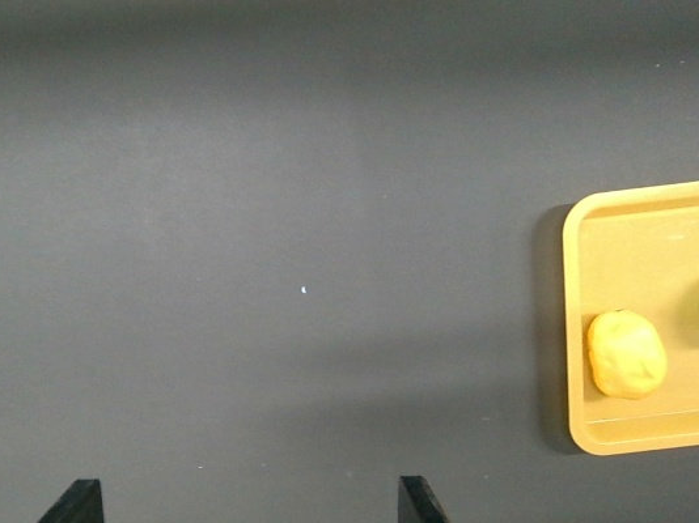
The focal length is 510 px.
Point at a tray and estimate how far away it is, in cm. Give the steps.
Pixel: (630, 241)
Endpoints: (630, 190), (630, 451)
Size in the image = 451 - 190 = 261 px
Actual size ≈ 26.4 cm
Depth = focal length * actual size / size in the image = 510 * 26.4 / 261 = 51.6 cm
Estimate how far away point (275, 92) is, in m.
0.487
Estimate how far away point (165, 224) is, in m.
0.506
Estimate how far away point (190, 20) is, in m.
0.478
